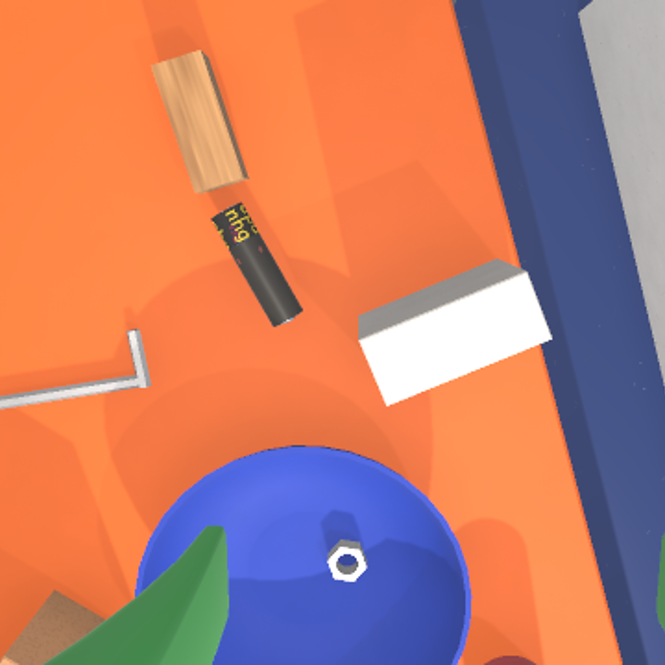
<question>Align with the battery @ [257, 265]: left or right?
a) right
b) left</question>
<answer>b)</answer>
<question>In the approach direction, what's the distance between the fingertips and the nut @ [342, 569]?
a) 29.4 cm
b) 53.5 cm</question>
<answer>a)</answer>
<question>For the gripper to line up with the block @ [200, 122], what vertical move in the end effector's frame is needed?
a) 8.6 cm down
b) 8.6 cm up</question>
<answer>b)</answer>
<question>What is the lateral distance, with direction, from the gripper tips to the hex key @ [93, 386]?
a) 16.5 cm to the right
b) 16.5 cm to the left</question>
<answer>b)</answer>
